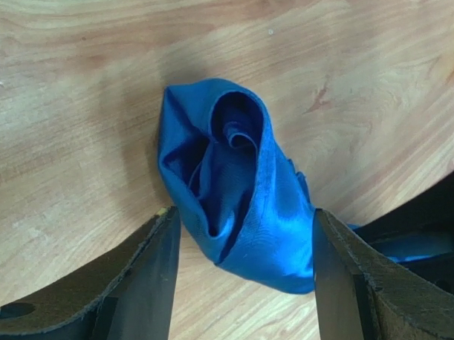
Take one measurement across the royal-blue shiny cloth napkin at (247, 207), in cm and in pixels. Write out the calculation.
Physical size ~ 10.7 cm
Endpoints: (187, 84), (289, 292)
Size in the image = sqrt((289 - 187)**2 + (292 - 84)**2) = 232 px
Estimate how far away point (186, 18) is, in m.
0.212
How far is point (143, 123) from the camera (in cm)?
20.2
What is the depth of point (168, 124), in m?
0.201
